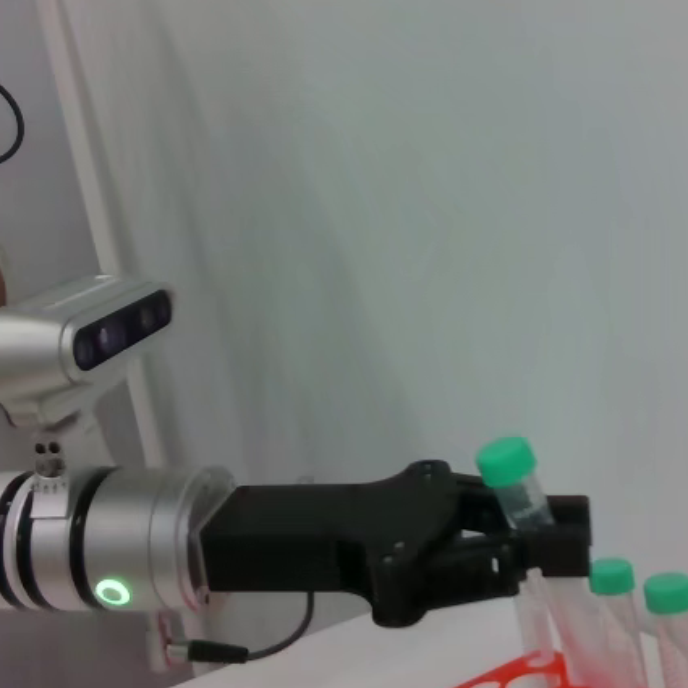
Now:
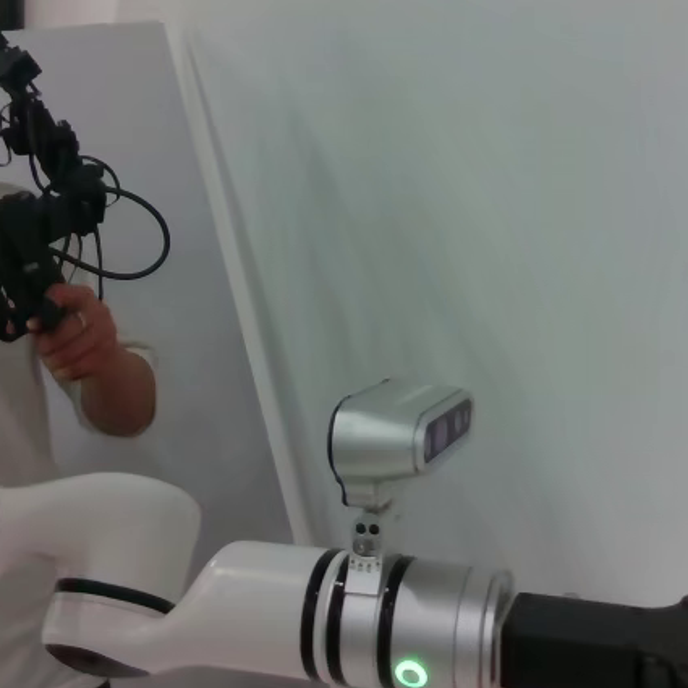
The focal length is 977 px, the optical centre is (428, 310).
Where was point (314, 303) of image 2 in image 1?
[177, 211]
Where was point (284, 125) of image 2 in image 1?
[151, 16]
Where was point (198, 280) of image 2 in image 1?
[53, 179]
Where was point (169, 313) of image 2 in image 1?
[19, 211]
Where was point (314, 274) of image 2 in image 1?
[178, 180]
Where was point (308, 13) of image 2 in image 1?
out of view
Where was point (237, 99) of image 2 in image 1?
out of view
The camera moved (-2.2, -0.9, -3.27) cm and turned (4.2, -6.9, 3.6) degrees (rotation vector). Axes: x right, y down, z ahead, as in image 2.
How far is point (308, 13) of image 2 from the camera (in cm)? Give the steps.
Match in image 1: out of view, so can't triangulate
Depth by eye ~ 133.6 cm
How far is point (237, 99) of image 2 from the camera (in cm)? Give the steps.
Match in image 1: out of view, so can't triangulate
Depth by eye ~ 171.5 cm
